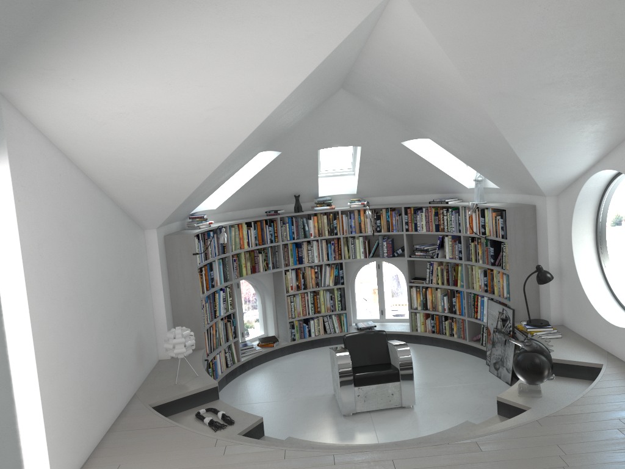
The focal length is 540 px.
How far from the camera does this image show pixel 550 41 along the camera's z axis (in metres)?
3.22

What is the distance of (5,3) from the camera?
2561 millimetres

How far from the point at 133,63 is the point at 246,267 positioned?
4.73 m

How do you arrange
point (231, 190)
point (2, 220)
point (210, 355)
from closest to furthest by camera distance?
point (2, 220)
point (210, 355)
point (231, 190)

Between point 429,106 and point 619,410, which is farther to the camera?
point 429,106

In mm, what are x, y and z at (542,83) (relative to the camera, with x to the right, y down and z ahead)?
(1562, -916, 3676)

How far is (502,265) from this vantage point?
660cm

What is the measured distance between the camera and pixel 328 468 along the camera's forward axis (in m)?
3.63

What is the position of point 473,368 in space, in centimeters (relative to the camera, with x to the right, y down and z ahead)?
(205, 191, 687)

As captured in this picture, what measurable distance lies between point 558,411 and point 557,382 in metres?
1.00

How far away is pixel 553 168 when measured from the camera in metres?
5.23

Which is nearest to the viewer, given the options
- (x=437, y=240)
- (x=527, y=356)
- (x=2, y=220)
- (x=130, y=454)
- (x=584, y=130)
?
(x=2, y=220)

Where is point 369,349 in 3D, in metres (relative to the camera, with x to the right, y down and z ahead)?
(0.67, 1.52, 6.31)

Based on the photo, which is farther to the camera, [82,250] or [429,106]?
[429,106]

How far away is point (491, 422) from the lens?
4.77 metres

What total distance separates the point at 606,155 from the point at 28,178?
15.8ft

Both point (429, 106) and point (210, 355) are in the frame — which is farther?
point (210, 355)

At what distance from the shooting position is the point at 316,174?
7.62 metres

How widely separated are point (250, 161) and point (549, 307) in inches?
157

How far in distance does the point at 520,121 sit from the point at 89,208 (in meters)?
3.53

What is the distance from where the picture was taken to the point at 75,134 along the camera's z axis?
12.5 feet

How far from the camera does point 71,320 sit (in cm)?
395

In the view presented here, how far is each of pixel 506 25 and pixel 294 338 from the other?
5.87 m
